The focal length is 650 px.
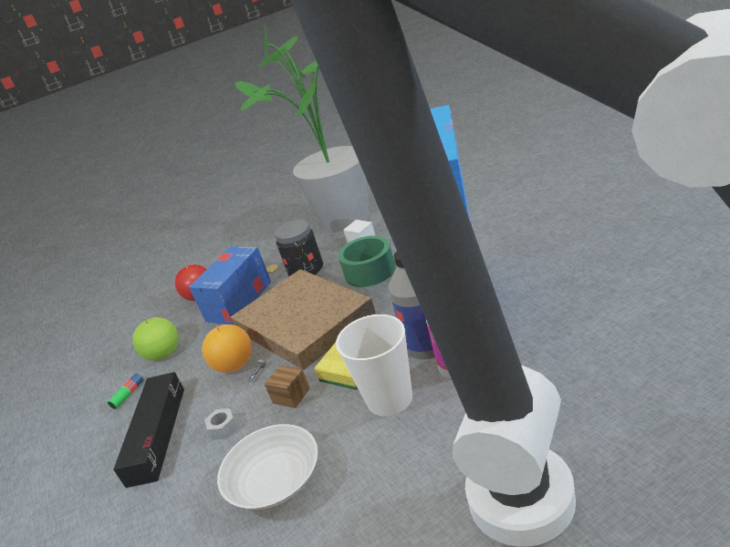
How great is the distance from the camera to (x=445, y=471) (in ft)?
2.523

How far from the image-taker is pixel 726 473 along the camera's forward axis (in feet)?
2.223

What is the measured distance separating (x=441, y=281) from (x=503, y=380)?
121 mm

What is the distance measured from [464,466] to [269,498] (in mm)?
282

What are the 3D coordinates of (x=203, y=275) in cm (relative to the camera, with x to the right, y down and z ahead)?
(-29.0, 0.4, 116.0)

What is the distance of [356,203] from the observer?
4.317 feet

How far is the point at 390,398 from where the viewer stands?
0.848 meters

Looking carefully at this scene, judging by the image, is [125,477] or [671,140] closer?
[671,140]

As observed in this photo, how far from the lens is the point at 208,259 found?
139.0cm

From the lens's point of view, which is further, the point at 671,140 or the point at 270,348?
the point at 270,348

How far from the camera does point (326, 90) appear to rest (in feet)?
7.369

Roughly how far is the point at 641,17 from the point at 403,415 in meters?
0.591

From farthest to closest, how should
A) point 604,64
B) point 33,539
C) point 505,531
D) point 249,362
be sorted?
point 249,362 → point 33,539 → point 505,531 → point 604,64

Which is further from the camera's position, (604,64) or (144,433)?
(144,433)

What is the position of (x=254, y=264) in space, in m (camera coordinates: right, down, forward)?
(-0.204, -0.016, 1.193)

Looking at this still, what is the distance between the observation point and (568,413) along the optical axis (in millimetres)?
796

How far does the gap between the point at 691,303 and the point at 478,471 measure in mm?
465

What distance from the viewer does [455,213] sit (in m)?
0.515

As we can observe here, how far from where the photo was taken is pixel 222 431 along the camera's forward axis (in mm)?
903

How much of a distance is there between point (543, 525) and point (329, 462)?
286 millimetres

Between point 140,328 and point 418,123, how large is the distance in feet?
2.511

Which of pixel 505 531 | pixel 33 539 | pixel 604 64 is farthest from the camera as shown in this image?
pixel 33 539

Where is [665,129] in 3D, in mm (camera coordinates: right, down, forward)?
(190, -92, 411)
